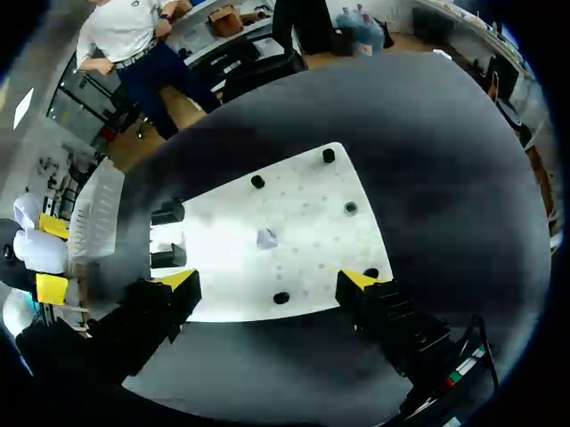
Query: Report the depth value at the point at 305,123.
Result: Roughly 22.3 cm from the viewpoint.
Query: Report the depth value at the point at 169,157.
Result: Roughly 31.2 cm from the viewpoint.
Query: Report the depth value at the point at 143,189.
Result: Roughly 31.6 cm from the viewpoint.
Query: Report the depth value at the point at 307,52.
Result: Roughly 149.6 cm from the viewpoint.
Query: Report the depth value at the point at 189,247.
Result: Roughly 21.5 cm from the viewpoint.
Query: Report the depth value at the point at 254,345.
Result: Roughly 15.6 cm from the viewpoint.
